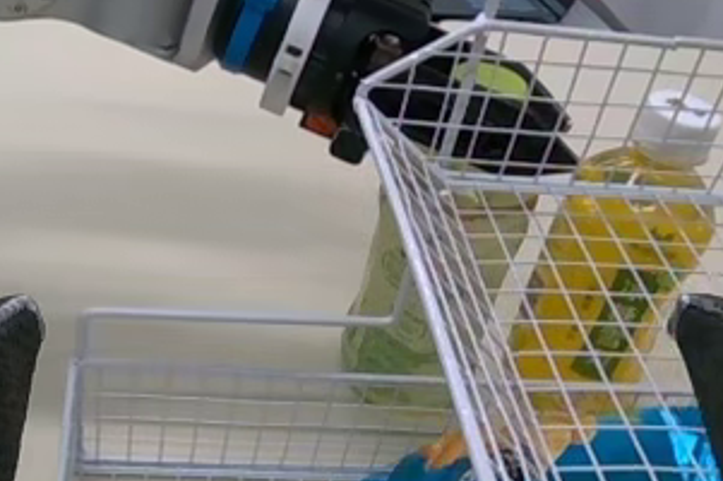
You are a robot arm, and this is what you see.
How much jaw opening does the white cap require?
about 2.9 cm
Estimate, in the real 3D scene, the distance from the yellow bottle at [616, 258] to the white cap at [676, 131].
about 5.2 cm
